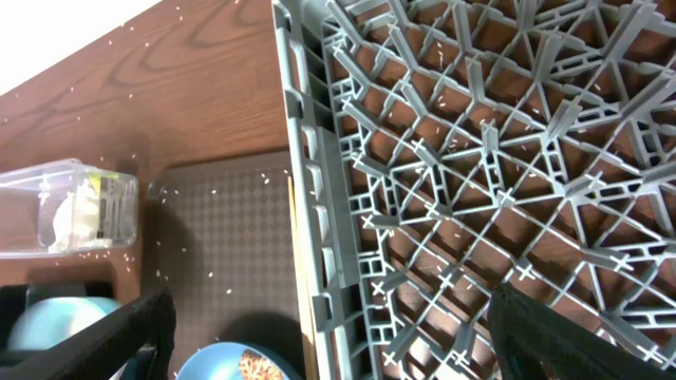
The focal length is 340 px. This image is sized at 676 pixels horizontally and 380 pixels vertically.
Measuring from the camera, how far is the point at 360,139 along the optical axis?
374mm

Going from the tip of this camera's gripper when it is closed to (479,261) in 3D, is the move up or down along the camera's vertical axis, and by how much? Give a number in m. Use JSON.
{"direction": "down", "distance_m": 0.033}

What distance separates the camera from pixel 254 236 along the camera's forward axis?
43.7 centimetres

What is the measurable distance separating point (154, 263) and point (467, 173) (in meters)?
0.454

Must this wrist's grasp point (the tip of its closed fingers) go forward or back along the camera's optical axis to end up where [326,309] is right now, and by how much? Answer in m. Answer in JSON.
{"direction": "forward", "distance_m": 0.201}

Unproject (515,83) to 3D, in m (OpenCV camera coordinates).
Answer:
(0.169, -0.098, 0.318)

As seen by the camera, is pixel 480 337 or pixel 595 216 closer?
pixel 595 216

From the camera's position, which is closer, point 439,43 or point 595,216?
point 595,216

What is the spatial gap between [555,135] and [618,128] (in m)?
0.046

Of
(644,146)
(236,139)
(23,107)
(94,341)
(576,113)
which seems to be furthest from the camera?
(23,107)

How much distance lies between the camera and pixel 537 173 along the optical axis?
0.298 meters

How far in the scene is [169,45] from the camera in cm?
55.4

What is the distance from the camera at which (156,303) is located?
0.093 metres

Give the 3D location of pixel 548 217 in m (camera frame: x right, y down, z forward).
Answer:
(0.186, 0.026, 0.296)

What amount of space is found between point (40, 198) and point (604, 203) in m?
0.882

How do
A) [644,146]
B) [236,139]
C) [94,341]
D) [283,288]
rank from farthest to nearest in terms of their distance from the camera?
[236,139]
[283,288]
[644,146]
[94,341]

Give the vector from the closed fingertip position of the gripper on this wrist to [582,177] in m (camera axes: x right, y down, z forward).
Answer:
(0.171, -0.042, 0.140)

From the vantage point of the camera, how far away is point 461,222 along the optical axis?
324 millimetres

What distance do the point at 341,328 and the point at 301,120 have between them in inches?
7.65

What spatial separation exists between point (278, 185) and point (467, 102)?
23.6cm

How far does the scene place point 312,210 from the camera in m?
0.308

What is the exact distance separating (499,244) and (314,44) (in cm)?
29.0

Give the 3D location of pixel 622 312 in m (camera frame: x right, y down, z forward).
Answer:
(0.224, 0.097, 0.265)

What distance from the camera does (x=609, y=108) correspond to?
280mm

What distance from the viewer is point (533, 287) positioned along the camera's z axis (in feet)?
0.978

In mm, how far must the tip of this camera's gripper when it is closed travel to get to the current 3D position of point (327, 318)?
215
